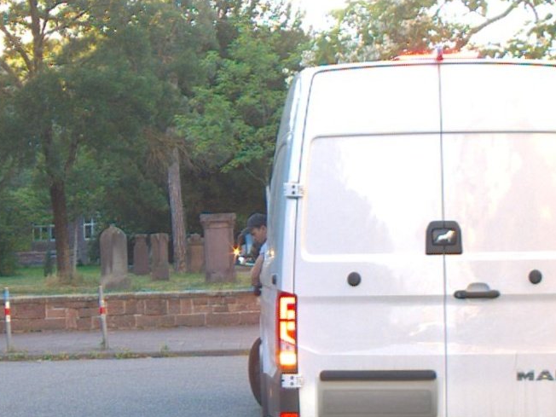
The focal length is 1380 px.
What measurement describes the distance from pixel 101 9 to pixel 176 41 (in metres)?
2.74

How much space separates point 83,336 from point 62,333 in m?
0.83

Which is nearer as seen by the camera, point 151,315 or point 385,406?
point 385,406

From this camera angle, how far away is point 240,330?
23243mm

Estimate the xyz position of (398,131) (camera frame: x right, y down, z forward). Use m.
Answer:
(0.68, -0.41, 7.89)

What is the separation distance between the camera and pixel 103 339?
21.5 m

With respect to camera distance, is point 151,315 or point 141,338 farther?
point 151,315

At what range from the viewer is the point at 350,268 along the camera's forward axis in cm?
784

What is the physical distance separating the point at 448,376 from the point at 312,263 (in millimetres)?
965

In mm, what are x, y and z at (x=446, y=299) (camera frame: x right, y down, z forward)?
(935, 486, 7798)

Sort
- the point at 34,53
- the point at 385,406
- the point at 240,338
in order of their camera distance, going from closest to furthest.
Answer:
1. the point at 385,406
2. the point at 240,338
3. the point at 34,53

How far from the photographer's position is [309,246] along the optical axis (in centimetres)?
783

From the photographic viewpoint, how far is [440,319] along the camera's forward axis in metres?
7.80

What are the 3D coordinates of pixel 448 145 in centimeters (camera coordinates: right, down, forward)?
(95, -34, 786)

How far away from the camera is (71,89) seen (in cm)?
3888

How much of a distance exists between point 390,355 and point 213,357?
40.2 feet

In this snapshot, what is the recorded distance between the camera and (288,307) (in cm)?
775

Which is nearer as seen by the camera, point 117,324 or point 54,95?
point 117,324

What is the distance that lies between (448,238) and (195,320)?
54.2 ft

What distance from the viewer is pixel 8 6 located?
131 ft

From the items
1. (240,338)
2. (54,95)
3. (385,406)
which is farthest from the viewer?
(54,95)

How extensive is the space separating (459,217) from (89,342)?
1500 centimetres

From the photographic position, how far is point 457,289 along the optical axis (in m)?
7.79
